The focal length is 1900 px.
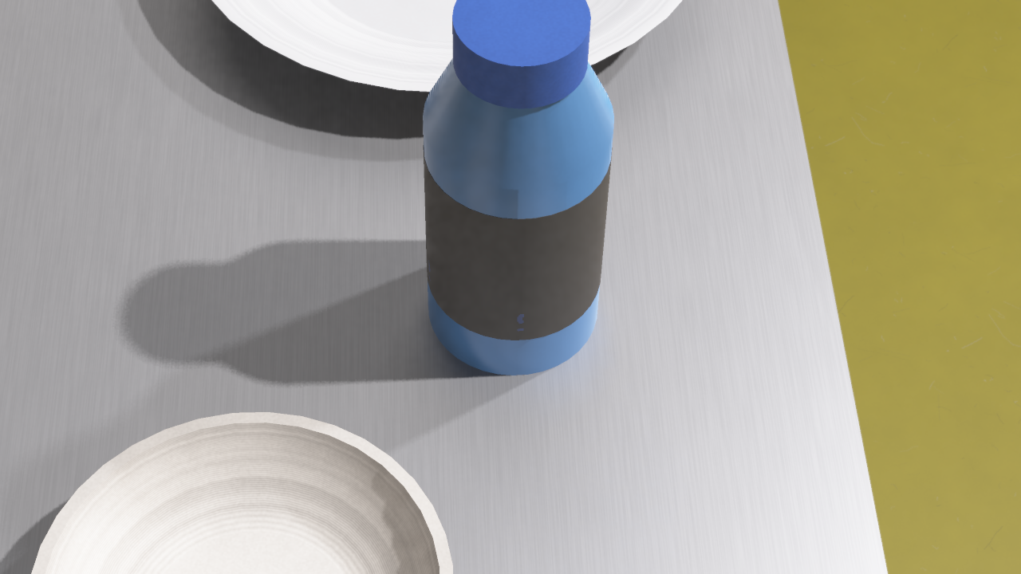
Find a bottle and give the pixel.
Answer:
(516, 186)

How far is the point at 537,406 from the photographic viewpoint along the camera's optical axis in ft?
1.55

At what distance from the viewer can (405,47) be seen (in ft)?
1.76

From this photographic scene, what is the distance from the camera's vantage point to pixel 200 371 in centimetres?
47.7

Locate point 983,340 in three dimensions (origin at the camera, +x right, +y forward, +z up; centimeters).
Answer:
(27.1, 108.8, -3.1)

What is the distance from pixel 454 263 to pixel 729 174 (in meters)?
0.10

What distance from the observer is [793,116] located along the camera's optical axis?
1.754 feet

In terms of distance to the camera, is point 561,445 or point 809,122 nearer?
point 561,445

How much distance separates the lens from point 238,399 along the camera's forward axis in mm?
472

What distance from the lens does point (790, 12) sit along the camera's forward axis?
4.105 ft

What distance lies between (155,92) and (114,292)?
0.07 meters

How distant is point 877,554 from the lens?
1.470 feet

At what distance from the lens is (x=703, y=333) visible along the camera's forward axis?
487 millimetres

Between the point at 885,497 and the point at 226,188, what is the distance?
596mm

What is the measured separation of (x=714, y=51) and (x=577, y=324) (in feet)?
0.39

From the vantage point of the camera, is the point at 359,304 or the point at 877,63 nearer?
the point at 359,304

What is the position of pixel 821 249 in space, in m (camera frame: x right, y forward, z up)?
(0.083, 0.505, 0.010)

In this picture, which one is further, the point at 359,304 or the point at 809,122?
the point at 809,122
